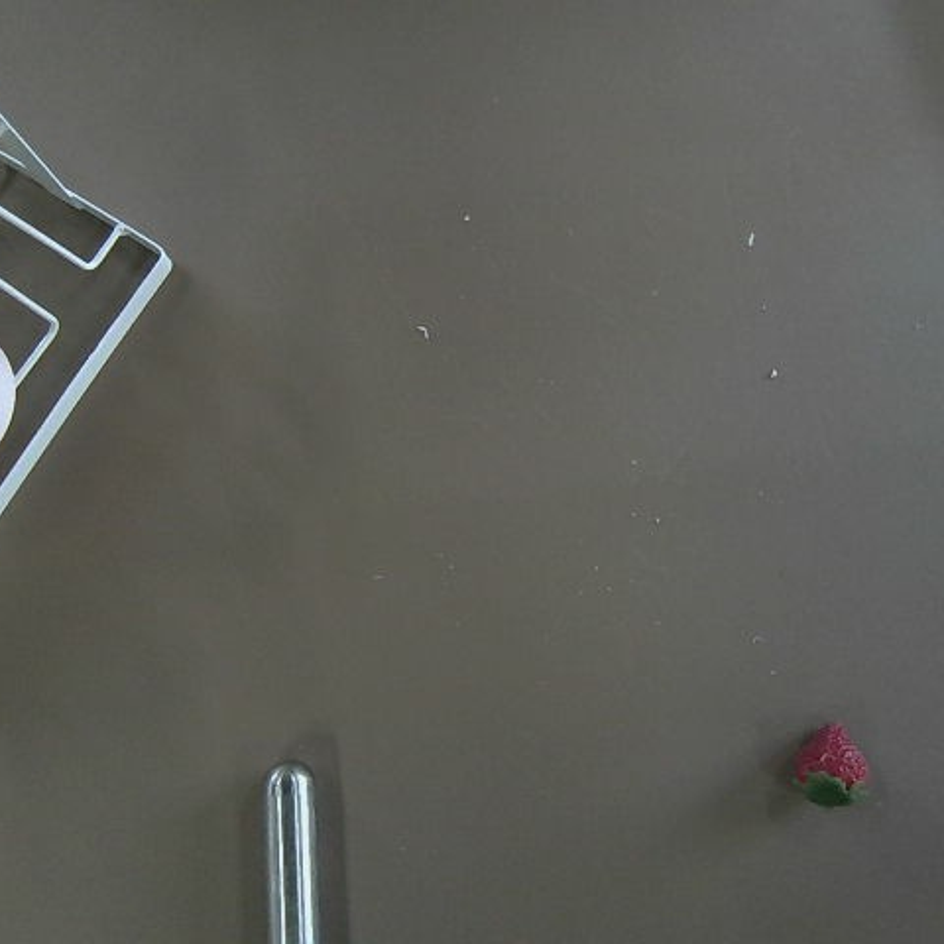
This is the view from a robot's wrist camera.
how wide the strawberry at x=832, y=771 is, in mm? 31 millimeters.
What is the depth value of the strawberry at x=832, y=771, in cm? 41.2 centimeters.
